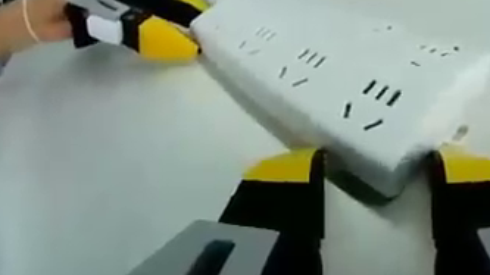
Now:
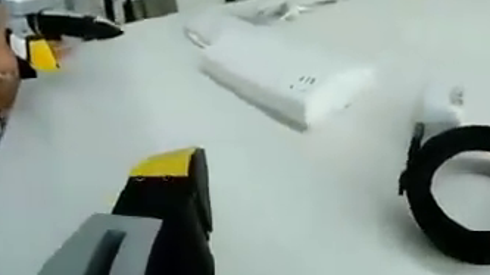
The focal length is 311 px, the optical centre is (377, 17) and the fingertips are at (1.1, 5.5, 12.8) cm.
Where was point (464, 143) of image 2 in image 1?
out of view
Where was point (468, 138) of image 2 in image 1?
out of view
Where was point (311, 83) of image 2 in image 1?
[396, 97]
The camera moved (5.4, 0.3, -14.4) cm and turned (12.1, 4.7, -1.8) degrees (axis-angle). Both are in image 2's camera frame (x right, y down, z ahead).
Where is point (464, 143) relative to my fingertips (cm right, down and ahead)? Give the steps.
Same point in image 1: out of view, so can't triangulate
Depth by eye ≈ 18.0 cm
Right of the camera ≈ 5.5 cm
Down from the camera ≈ 7.9 cm
Offset = (right, down, depth) - fingertips = (5.5, 7.9, 18.0) - (1.1, 5.5, 12.8) = (4.4, 2.4, 5.2) cm
Between the fingers? no
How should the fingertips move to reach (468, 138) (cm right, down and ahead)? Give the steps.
Same point in image 1: out of view, so can't triangulate
Depth by eye ≈ 18.2 cm
Right of the camera ≈ 5.8 cm
Down from the camera ≈ 7.7 cm
Offset = (right, down, depth) - fingertips = (5.8, 7.7, 18.2) - (1.1, 5.5, 12.8) = (4.7, 2.2, 5.4) cm
Between the fingers? no
